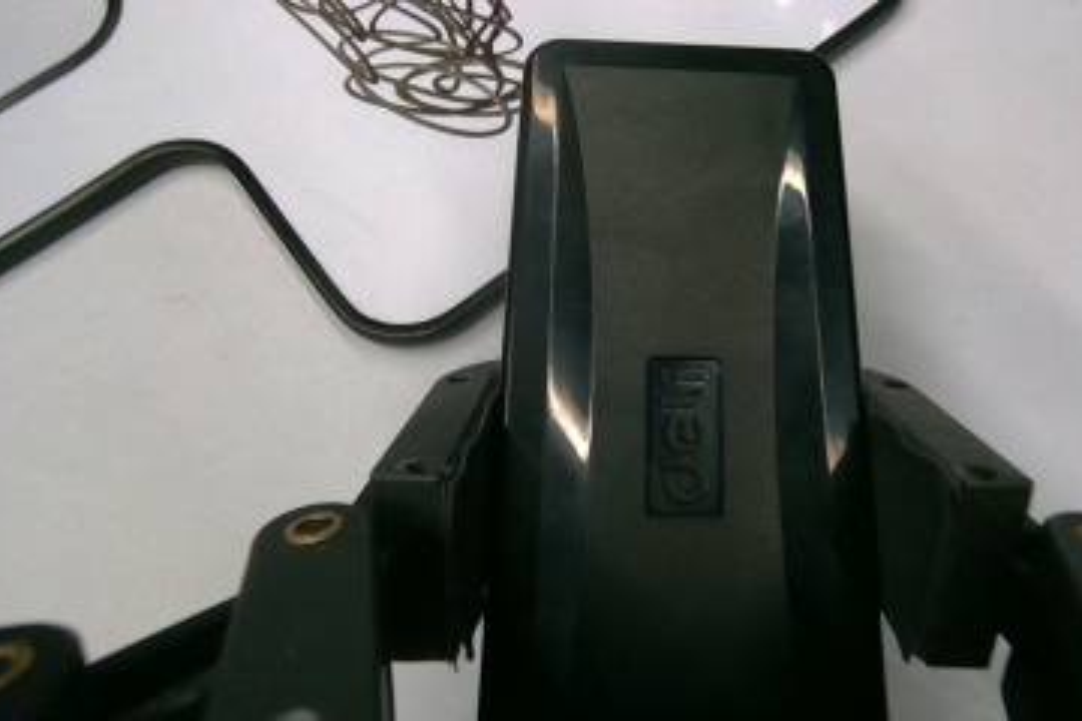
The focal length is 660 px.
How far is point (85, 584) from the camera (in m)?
0.123
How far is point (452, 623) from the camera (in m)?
0.067
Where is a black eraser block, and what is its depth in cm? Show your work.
Position in the image: (683, 374)
Endpoints: (506, 380), (858, 380)
Size in the image = 858 - 506 = 352 px
True size ≈ 4.2 cm
Distance from the camera = focal length · true size / size in the image = 660 · 4.2 / 352 = 7.9 cm
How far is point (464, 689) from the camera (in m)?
0.099
